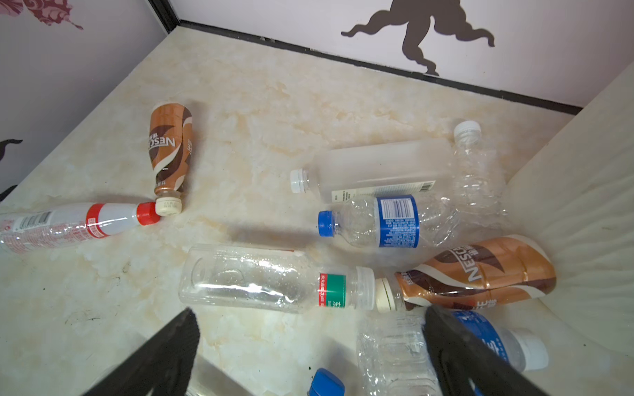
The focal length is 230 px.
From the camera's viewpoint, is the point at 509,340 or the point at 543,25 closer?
the point at 509,340

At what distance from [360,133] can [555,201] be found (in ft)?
0.777

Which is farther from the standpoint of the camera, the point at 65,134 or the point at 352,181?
the point at 65,134

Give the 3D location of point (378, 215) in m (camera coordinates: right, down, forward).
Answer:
(0.068, 0.018, 0.266)

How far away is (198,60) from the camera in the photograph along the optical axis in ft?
1.589

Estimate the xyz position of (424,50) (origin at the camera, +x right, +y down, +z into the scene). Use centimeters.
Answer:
(19.1, -24.8, 41.2)

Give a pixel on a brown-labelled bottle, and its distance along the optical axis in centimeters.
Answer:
(481,273), 23.3 centimeters

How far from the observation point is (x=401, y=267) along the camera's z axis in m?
0.296

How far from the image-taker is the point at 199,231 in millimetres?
334

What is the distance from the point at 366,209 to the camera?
0.894 feet

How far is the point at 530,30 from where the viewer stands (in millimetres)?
341

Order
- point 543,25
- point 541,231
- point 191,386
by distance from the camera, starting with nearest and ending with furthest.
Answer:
point 541,231 < point 191,386 < point 543,25

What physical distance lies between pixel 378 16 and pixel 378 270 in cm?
39.7

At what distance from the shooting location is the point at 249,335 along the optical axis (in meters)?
0.279

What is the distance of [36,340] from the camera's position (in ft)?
0.963

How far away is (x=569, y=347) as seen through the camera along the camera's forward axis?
0.255 m

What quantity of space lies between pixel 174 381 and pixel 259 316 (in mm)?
218

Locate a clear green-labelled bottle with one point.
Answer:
(260, 280)

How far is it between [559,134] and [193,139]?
19.30 inches
